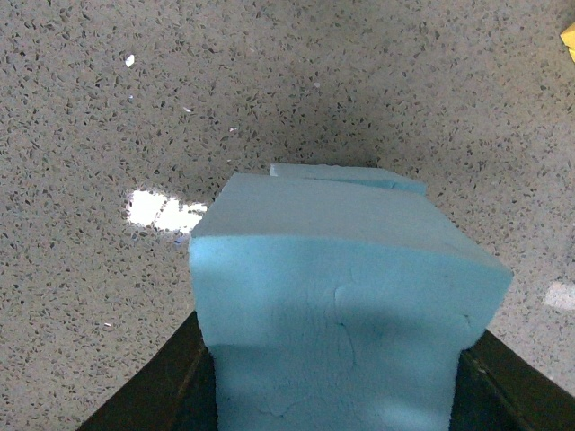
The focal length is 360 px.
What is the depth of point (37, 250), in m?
0.186
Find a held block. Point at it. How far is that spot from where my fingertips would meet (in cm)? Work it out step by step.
Where the fingertips would meet: at (323, 285), depth ≈ 10.2 cm
Held block: at (346, 297), depth ≈ 6.7 cm
Forward = object depth - fingertip depth = 6.7 - 10.2 = -3.5 cm
Right of the fingertips ≈ 0.1 cm
Down from the fingertips ≈ -0.4 cm
Total distance = sqrt(forward^2 + right^2 + down^2) = sqrt((-3.5)^2 + 0.1^2 + (-0.4)^2) = 3.5 cm
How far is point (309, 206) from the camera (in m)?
0.083
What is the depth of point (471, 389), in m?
0.067
